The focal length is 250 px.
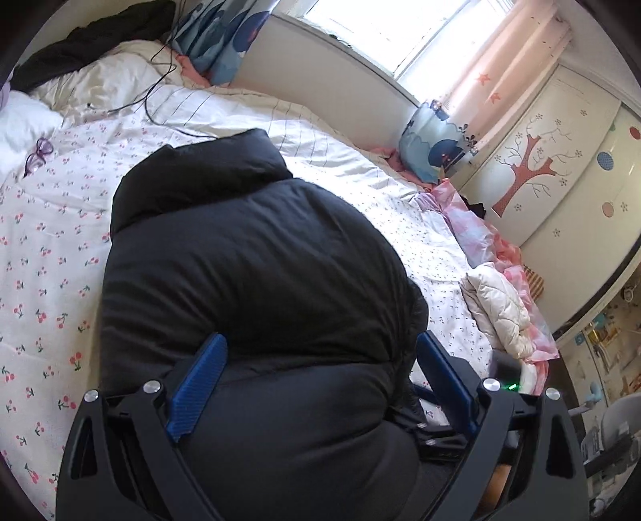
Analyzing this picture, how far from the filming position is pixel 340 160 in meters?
0.799

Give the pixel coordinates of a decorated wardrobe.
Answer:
[561,180]

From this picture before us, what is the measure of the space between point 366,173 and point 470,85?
86.8 cm

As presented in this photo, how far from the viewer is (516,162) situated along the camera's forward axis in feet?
3.864

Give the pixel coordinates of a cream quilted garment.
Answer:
[501, 309]

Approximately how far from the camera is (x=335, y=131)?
40.98 inches

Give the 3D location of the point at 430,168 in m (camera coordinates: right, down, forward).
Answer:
(0.607, -0.556, 1.195)

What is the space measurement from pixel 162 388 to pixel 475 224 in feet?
3.710

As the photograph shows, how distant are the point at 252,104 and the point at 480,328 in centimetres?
105.5

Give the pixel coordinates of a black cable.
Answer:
(146,103)

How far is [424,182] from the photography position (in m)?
1.155

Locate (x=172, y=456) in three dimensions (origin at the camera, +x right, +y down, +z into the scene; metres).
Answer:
(-0.037, 0.046, 0.039)

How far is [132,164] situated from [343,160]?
68.0cm

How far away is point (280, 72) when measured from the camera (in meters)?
0.792

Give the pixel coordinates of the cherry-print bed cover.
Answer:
(48,257)

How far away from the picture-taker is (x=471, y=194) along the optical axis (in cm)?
147.7

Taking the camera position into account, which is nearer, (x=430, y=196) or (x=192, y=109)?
(x=192, y=109)

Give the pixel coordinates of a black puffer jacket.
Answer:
[248, 257]

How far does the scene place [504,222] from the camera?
1.285 metres

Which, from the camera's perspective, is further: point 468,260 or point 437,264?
point 468,260

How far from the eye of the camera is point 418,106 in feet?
3.379

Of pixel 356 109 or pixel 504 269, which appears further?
pixel 356 109
